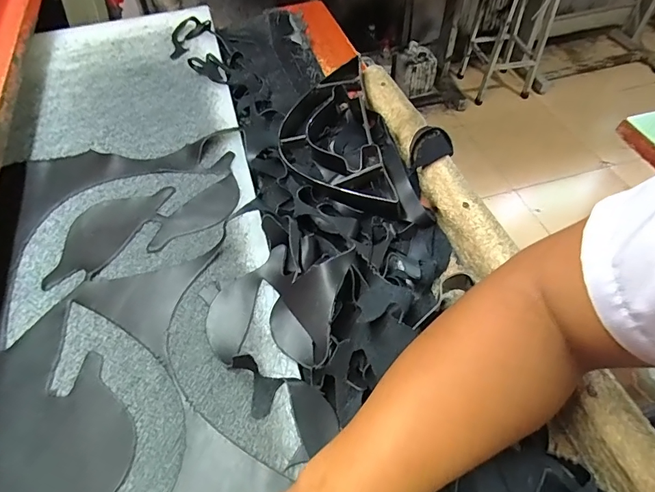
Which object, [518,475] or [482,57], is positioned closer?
[518,475]

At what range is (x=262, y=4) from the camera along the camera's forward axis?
5.662ft

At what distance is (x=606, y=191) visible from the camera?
72.38 inches

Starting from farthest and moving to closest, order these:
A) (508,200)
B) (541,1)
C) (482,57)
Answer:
1. (482,57)
2. (541,1)
3. (508,200)

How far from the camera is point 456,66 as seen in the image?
231.5 centimetres

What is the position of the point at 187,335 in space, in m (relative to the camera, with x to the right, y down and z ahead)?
(-0.126, 0.080, 0.370)

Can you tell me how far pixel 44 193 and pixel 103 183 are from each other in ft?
0.207

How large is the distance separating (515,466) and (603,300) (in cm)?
15.8

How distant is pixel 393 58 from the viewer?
79.83 inches

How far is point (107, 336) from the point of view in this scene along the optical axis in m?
0.372

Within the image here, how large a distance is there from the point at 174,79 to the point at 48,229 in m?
0.289

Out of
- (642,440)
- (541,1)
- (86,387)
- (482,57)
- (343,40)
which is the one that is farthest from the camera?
(482,57)

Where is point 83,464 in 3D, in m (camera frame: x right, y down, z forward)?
(-0.181, 0.162, 0.307)

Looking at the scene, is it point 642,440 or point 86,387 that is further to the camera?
point 86,387

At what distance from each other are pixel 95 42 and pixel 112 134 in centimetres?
25.2

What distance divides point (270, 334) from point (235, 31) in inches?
23.26

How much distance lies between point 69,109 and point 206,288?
0.373 metres

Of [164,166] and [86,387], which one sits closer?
[86,387]

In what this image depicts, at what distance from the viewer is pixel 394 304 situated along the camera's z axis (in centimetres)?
35.6

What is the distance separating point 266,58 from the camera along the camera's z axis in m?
0.686

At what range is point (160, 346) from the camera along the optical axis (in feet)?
1.197

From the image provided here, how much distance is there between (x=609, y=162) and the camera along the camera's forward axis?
1885mm

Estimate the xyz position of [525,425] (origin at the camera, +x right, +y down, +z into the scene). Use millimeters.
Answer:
(127, 116, 266)
